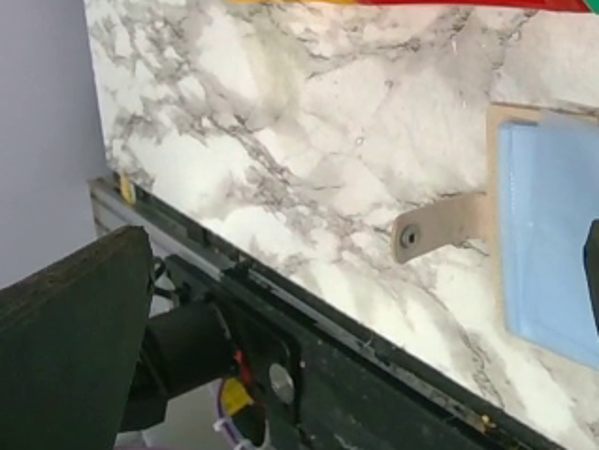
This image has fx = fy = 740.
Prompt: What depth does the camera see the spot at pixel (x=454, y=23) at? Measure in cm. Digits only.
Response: 31.1

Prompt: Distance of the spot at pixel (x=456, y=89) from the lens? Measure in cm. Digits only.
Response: 32.2

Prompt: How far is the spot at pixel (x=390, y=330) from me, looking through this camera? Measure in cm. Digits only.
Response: 42.0

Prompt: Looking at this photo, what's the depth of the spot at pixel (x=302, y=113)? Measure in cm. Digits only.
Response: 43.4

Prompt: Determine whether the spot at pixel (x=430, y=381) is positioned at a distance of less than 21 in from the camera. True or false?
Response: true

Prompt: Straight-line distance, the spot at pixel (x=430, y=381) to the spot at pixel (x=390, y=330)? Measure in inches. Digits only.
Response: 1.4

